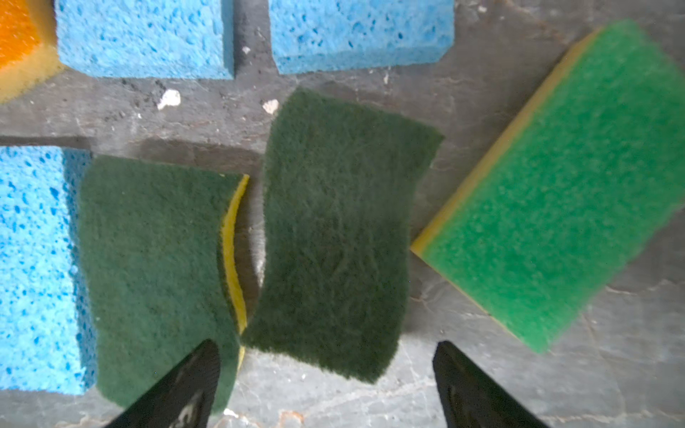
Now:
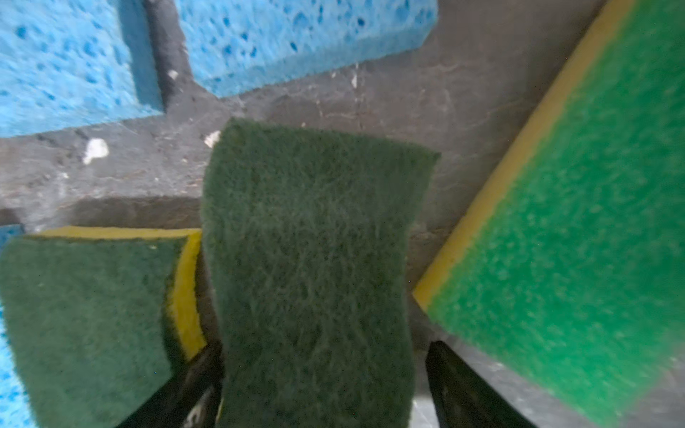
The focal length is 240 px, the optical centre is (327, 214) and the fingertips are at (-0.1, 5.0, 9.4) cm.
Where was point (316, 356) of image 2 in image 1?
[336, 275]
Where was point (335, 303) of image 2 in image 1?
[357, 234]
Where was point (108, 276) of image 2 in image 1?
[184, 192]
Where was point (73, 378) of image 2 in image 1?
[136, 274]
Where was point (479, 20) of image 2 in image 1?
[480, 50]
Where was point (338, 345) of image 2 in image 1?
[354, 268]
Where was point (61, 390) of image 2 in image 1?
[123, 283]
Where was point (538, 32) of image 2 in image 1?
[520, 66]
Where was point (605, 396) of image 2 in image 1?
[541, 328]
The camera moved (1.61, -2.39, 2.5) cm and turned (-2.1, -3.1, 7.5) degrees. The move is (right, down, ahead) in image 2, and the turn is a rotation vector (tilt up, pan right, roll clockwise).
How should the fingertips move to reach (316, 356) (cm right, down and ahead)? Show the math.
In image 1: (336, 275)
Lens distortion: small
Corrected for the turn = (336, 275) rotated by (2.1, 3.1, -7.5) degrees = (356, 263)
Disparity in y = 263 - 356 = -93 px
Pixels from centre = 263 - 214 = 49 px
Depth = (focal length * move down - pixels from centre * move ahead) / disparity = (240 * (-2.39) - 49 * 2.5) / (-93) = (-573.6 - 122.5) / (-93) = -696.1 / (-93) = 7.5 cm
Right of the camera ≈ -0.3 cm
Down from the camera ≈ 4.2 cm
Offset = (right, down, depth) - fingertips = (-0.3, 4.2, 7.5) - (-0.1, 5.0, 9.4) = (-0.2, -0.8, -1.9) cm
Between the fingers? maybe
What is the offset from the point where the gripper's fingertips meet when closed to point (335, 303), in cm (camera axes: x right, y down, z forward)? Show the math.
In image 1: (357, 234)
Lens distortion: small
Corrected for the turn = (357, 234) rotated by (2.1, 3.1, -7.5) degrees = (372, 220)
Disparity in y = 220 - 303 = -83 px
Pixels from centre = 220 - 214 = 6 px
Depth = (focal length * move down - pixels from centre * move ahead) / disparity = (240 * (-2.39) - 6 * 2.5) / (-83) = (-573.6 - 15) / (-83) = -588.6 / (-83) = 7.1 cm
Right of the camera = (x - centre x) * depth / focal length = (335 - 327) * 7.1 / 240 = 0.2 cm
Down from the camera = (y - centre y) * depth / focal length = (303 - 214) * 7.1 / 240 = 2.6 cm
Offset = (right, down, depth) - fingertips = (0.2, 2.6, 7.1) - (-0.1, 5.0, 9.4) = (0.3, -2.4, -2.3) cm
Between the fingers? no
